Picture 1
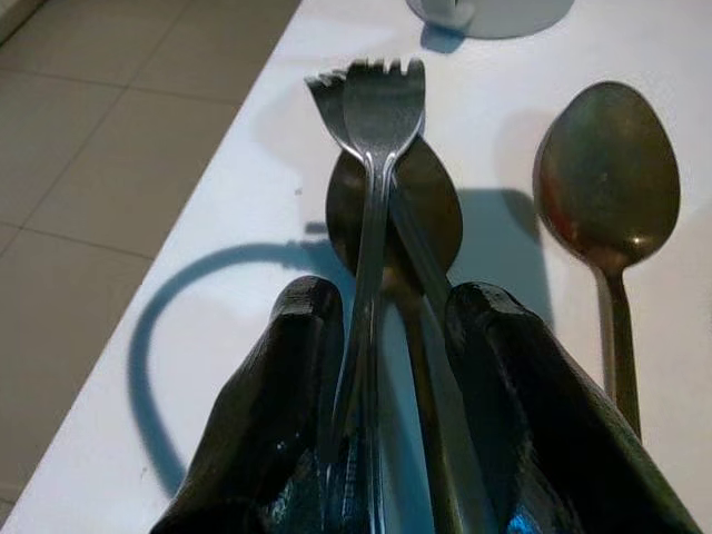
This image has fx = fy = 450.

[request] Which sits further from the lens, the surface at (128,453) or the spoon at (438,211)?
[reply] spoon at (438,211)
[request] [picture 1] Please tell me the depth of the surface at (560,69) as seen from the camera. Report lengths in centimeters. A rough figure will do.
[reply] 18
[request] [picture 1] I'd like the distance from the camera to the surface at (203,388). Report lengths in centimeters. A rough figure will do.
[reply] 13
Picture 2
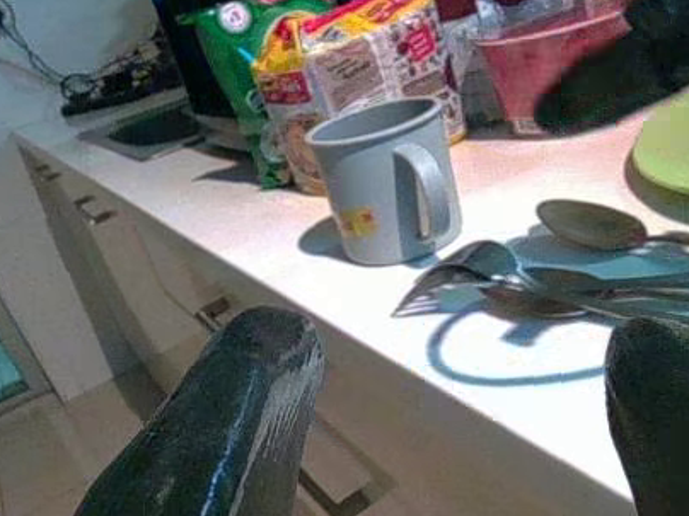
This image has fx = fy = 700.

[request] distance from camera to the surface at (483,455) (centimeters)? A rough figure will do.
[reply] 28
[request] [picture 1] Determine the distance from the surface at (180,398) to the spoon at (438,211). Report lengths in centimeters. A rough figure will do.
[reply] 10
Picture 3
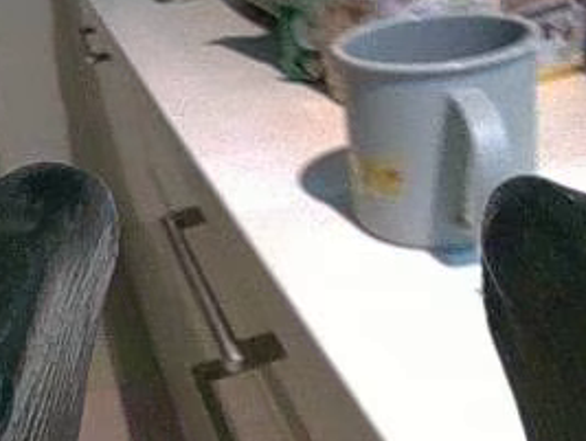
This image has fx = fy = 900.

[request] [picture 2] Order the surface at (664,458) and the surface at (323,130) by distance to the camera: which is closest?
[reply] surface at (664,458)
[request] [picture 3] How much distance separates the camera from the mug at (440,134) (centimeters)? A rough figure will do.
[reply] 34
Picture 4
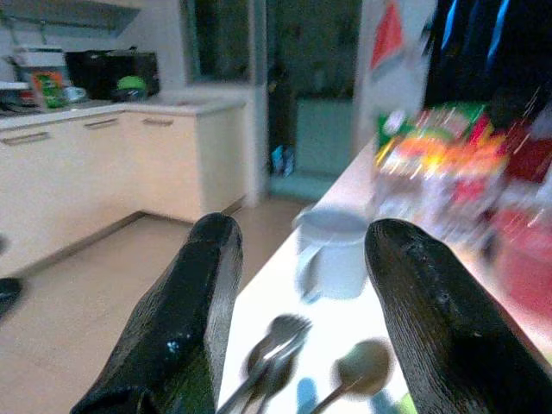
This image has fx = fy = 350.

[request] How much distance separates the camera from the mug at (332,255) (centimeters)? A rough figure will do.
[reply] 33
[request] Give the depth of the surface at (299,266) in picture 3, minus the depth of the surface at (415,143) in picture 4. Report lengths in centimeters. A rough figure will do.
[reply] -11
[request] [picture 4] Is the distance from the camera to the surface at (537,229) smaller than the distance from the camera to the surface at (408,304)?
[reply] No.
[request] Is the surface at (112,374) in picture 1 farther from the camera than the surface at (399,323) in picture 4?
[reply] Yes.
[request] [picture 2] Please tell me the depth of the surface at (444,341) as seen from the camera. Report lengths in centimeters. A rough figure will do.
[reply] 32
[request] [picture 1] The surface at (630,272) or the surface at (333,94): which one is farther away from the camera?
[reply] surface at (333,94)
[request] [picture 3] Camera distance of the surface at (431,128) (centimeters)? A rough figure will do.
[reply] 34
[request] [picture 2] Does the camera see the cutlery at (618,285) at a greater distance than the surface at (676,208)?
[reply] No.
